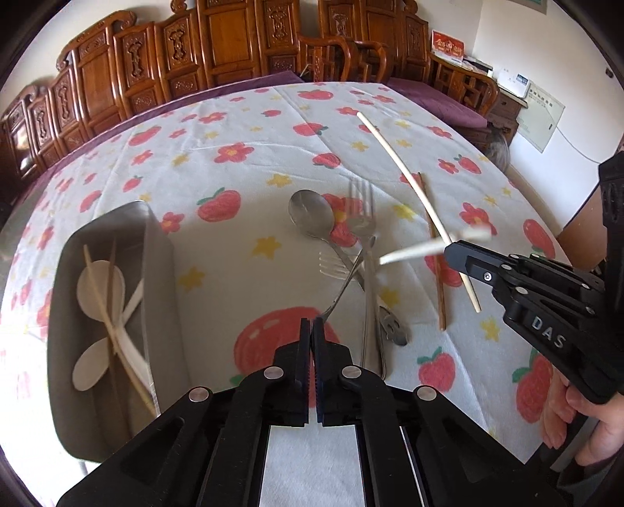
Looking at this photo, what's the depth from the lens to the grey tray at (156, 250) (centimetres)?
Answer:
16.1 centimetres
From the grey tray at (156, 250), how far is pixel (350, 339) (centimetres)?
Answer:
16.5 centimetres
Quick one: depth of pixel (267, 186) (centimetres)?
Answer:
25.3 centimetres
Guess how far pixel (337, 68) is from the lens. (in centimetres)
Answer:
60.8 centimetres
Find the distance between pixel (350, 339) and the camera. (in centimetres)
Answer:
16.9 centimetres
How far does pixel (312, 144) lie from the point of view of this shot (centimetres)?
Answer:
30.4 centimetres
